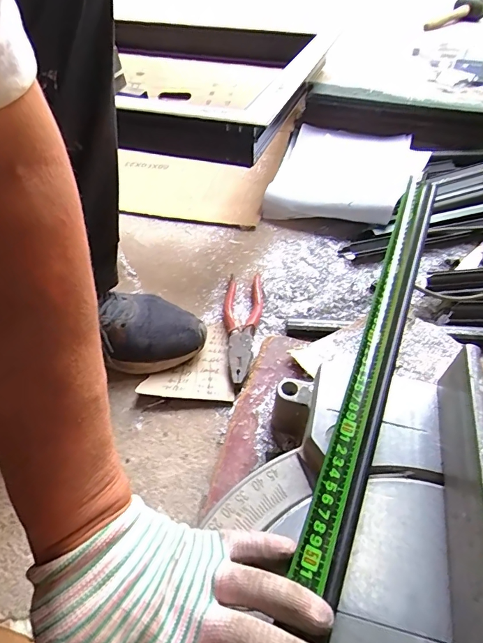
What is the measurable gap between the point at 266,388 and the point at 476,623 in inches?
10.82

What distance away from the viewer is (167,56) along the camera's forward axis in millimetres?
1054

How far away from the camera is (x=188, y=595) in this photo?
24.9 centimetres

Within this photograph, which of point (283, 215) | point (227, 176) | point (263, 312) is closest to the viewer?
point (263, 312)

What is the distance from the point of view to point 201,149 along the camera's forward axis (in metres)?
0.609

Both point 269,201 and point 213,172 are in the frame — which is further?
point 213,172

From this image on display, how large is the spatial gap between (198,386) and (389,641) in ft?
1.008

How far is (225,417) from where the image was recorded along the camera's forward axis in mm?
483

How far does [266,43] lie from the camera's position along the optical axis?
101.9cm

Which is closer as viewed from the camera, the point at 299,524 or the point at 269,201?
the point at 299,524

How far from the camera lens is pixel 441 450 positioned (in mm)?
351

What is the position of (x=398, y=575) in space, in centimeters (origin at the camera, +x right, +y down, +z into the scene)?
(10.9, 17.7, 29.0)

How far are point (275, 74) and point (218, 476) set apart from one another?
892 millimetres

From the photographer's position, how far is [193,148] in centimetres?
61.2

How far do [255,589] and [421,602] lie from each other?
12.0 centimetres

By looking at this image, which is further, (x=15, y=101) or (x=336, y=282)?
(x=336, y=282)

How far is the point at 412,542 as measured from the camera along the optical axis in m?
0.305

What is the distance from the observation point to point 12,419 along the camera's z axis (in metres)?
0.231

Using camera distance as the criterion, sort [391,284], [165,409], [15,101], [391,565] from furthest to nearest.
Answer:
[165,409]
[391,284]
[391,565]
[15,101]

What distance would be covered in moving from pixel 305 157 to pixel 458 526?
35.05 inches

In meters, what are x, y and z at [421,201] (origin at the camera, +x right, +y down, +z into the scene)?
(0.227, -0.151, 0.528)

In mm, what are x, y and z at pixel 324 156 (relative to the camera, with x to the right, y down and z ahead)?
(192, -384, 970)

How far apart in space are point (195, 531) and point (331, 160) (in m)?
0.895
